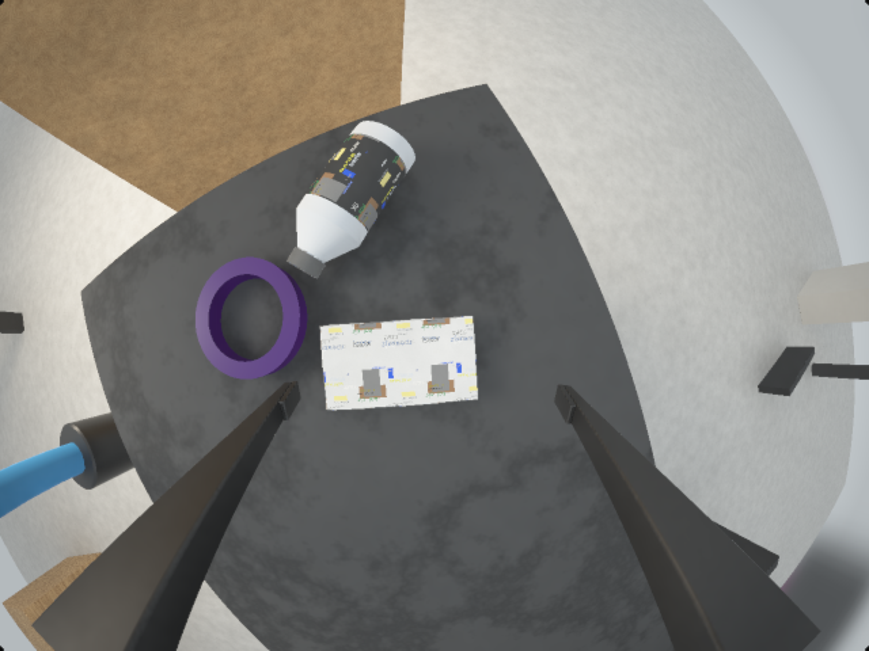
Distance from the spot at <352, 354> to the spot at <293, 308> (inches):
2.5 inches
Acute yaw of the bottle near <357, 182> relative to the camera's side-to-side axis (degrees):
61 deg
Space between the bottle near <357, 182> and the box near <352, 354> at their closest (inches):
1.5 inches
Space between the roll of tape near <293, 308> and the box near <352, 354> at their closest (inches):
0.7 inches
